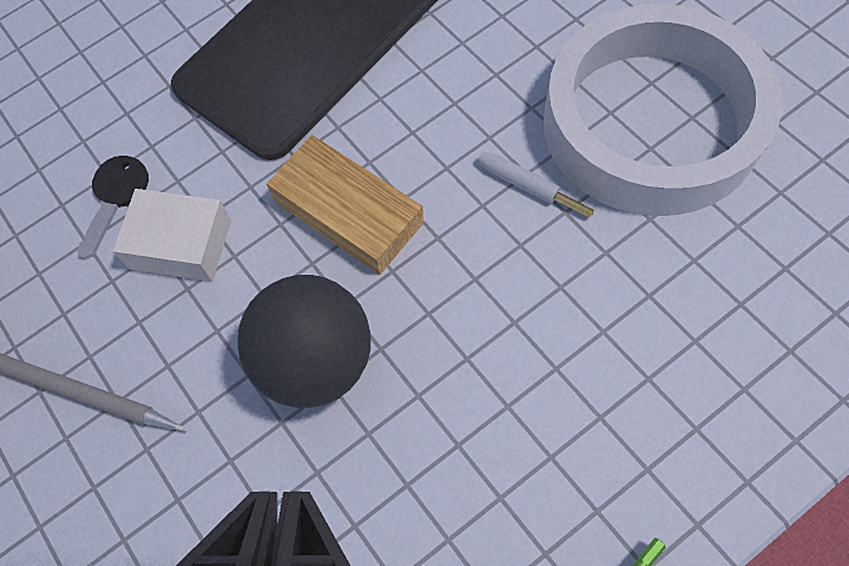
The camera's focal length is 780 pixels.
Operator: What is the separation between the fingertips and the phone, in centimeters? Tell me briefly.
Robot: About 29.5 cm straight-line.
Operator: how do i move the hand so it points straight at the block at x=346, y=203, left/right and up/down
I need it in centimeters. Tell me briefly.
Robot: Adjust 1.2 cm to the right and 4.0 cm up.
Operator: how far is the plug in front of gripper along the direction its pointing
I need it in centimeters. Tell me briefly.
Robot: That'd be 22.3 cm.
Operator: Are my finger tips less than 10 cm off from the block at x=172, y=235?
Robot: Nope.
